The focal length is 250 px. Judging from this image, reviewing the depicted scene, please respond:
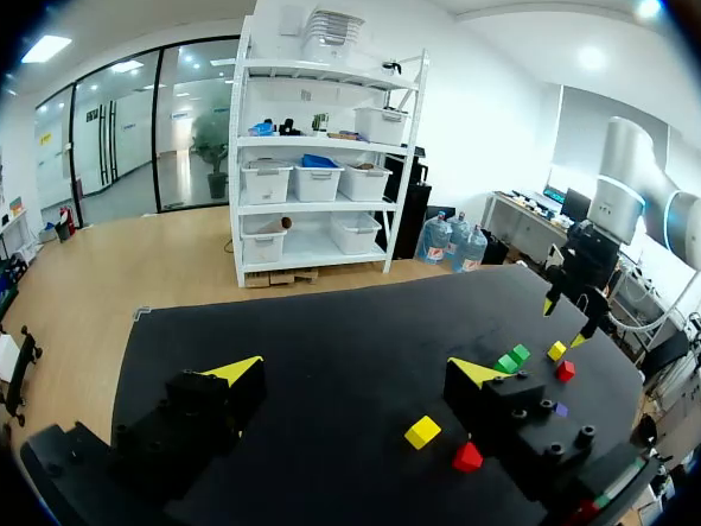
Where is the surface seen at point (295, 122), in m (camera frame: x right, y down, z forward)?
(-0.396, -1.013, 1.575)

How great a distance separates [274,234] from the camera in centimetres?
147.6

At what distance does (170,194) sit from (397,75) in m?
2.795

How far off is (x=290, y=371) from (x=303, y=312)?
130mm

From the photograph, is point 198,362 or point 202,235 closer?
point 198,362

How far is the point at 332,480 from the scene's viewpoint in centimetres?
20.6

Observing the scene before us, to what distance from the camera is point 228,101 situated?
211.2 centimetres

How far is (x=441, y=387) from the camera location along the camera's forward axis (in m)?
0.339

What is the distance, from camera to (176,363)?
0.297 meters

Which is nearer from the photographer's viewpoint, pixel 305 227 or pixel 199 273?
pixel 199 273

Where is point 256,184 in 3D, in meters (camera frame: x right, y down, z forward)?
(-0.534, -0.449, 1.309)

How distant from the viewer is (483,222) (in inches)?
103.73

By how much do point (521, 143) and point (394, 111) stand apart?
2188mm

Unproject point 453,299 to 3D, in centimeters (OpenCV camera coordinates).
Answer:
(24.2, 8.6, 54.8)

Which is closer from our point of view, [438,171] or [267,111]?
[267,111]

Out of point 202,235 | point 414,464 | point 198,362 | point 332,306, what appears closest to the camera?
point 414,464

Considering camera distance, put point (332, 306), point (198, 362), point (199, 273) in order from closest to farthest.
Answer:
point (198, 362), point (332, 306), point (199, 273)

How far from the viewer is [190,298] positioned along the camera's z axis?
1399mm

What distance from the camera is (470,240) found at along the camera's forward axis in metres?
1.949

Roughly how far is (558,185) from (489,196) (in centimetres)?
125.4

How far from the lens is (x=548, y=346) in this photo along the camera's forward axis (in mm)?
425

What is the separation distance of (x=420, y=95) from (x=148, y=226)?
292.3cm

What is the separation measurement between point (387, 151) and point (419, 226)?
2.613ft
